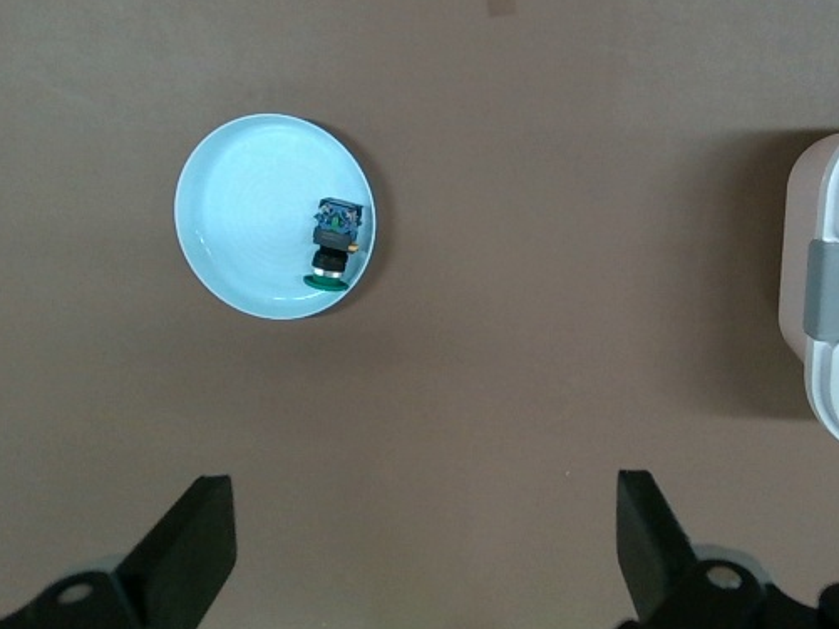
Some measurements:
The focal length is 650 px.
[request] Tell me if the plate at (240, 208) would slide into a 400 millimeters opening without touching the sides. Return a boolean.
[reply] true
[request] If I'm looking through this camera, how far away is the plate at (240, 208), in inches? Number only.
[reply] 23.5
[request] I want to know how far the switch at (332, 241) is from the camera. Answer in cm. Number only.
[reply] 56.0
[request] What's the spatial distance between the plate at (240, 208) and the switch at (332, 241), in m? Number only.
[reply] 0.104
